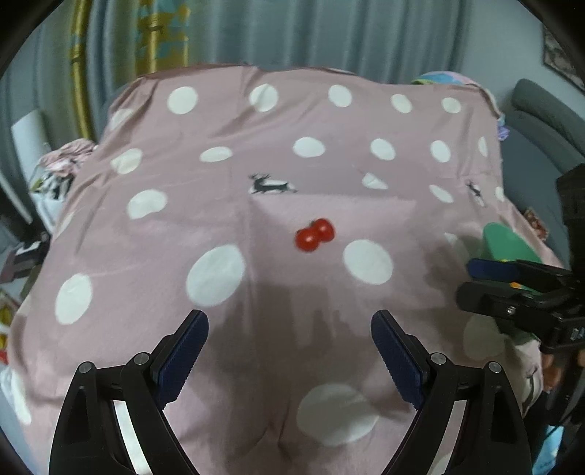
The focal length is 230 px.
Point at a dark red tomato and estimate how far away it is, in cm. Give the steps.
Location: (321, 225)
Endpoints: (317, 219), (332, 240)
Size in the image = sqrt((332 - 317)**2 + (240 - 219)**2) = 26 px
Physical size ~ 3.2 cm
Depth = focal length * physical size / size in the image = 230 * 3.2 / 26 = 28.3 cm
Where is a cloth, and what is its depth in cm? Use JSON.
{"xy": [165, 230], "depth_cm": 26.0}
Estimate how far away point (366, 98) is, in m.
0.486
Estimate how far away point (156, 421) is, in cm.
3.9
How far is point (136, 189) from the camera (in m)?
0.315
